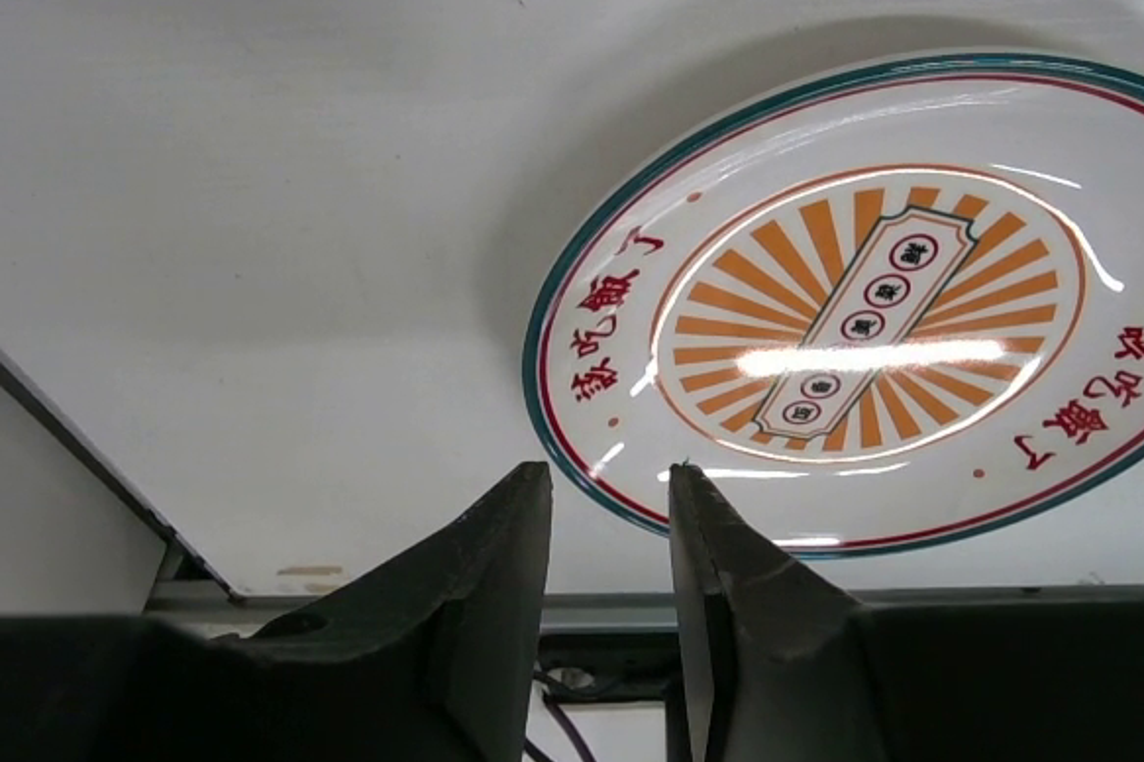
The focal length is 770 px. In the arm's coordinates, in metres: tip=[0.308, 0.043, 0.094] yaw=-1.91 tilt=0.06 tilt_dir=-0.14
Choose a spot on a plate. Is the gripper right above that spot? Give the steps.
Plate: at (913, 295)
Where the gripper would land: (612, 263)
Offset right in the picture ~ 0.085 m
Offset up in the picture ~ -0.023 m
Picture right, in the arm's axes = (cos(yaw), sin(yaw)) = (cos(-1.91), sin(-1.91)) = (-0.333, -0.943)
Picture up, in the arm's axes = (-sin(yaw), cos(yaw)) = (0.943, -0.333)
Move = offset right * picture right + offset up * picture up = 0.085 * (-0.333, -0.943) + (-0.023) * (0.943, -0.333) = (-0.050, -0.072) m
New position = tip + move = (0.308, 0.043) + (-0.050, -0.072) = (0.258, -0.029) m
Distance to move = sqrt((-0.050)**2 + (-0.072)**2) = 0.088 m
Lined up (within 0.02 m)? 0.088 >= 0.02, so no
